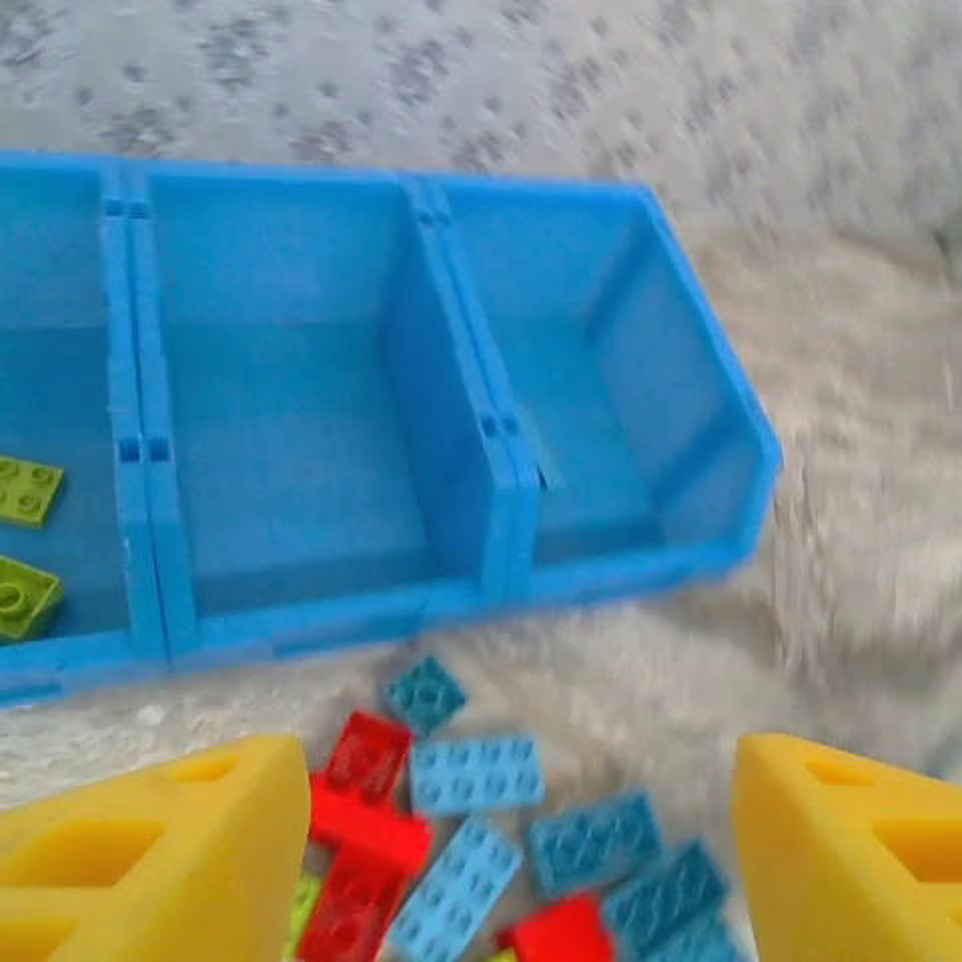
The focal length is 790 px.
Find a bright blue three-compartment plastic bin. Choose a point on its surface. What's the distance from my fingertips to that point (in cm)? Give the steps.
Where the fingertips would meet: pixel (517, 778), depth ≈ 9.3 cm
Bright blue three-compartment plastic bin: pixel (347, 409), depth ≈ 47.9 cm
Ahead = object depth − fingertip depth = 47.9 − 9.3 = 38.6 cm
Right of the fingertips ≈ -9.8 cm
Down from the fingertips ≈ -7.9 cm
Total distance = √(ahead² + right² + down²) = √(38.6² + (-9.8)² + (-7.9)²) = 40.6 cm
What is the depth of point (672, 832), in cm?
40.8
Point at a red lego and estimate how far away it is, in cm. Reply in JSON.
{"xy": [566, 930], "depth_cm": 33.9}
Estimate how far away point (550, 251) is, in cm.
50.9
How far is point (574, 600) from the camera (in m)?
0.42
